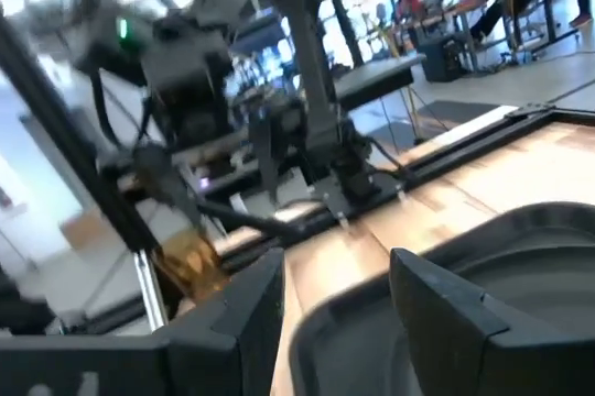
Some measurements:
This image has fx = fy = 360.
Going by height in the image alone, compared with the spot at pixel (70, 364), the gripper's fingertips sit higher.
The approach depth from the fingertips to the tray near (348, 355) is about 18.4 centimetres.
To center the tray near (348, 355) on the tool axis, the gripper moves 2.9 centimetres to the right and 21.6 centimetres down.
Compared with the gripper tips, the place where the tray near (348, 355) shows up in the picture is lower.
